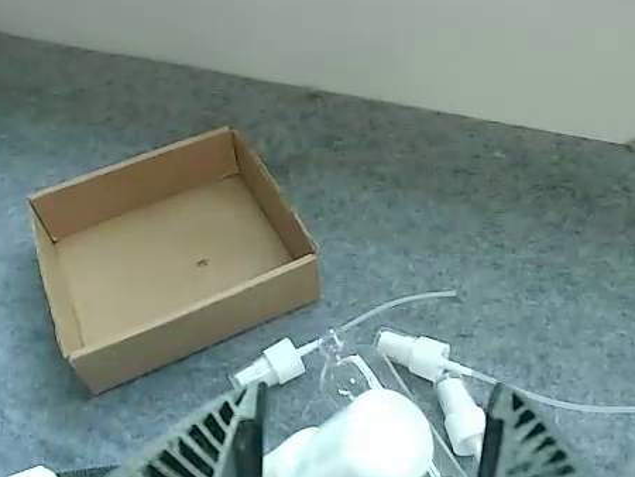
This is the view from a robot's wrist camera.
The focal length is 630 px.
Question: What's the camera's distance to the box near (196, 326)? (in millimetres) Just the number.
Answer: 371

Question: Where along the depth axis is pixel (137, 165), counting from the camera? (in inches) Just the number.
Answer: 18.0

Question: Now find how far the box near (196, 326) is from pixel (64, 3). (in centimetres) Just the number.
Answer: 42.7

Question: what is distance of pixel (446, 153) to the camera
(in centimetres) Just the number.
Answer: 49.8

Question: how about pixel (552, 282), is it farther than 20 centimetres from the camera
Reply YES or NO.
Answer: YES

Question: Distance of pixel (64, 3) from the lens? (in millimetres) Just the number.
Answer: 640

